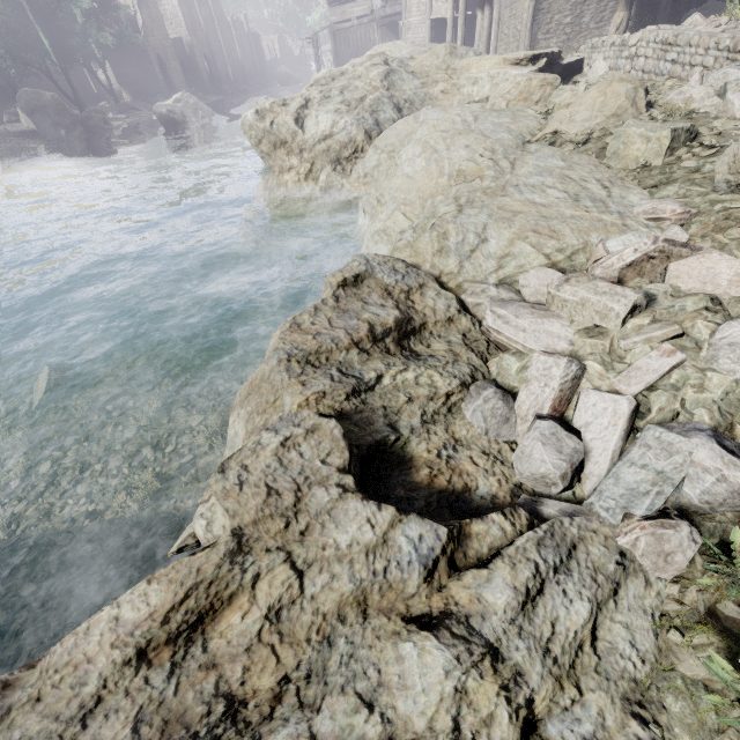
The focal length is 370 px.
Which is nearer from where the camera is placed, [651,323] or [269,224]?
[651,323]

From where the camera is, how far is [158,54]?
47.3 metres

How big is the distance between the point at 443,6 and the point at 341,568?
126 feet

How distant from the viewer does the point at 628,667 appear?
1931mm

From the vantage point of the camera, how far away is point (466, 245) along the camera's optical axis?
4.12 meters

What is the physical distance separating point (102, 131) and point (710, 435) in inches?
1668

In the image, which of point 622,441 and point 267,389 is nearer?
point 622,441

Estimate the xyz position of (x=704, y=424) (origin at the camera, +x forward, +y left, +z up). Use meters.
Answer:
(2.31, -2.09, -0.34)

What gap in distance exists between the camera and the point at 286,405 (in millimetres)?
2826

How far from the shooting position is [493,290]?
3.88m

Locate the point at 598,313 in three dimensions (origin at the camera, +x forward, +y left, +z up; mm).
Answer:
(2932, -1809, 444)

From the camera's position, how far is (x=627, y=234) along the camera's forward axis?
12.2 ft

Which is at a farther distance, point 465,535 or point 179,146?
point 179,146

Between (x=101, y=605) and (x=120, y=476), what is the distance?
1.55 meters

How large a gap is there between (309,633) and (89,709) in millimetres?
933

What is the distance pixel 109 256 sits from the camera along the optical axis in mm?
11758

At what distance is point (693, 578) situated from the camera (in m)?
2.10

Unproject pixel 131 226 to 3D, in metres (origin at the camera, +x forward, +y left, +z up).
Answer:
(14.24, 9.19, 5.54)

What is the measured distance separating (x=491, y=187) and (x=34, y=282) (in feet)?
39.3

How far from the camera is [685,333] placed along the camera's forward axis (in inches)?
103

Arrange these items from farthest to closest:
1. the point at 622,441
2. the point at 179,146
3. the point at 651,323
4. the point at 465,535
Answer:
1. the point at 179,146
2. the point at 651,323
3. the point at 622,441
4. the point at 465,535

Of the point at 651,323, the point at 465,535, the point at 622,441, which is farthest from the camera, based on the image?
the point at 651,323

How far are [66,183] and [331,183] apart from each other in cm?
1956
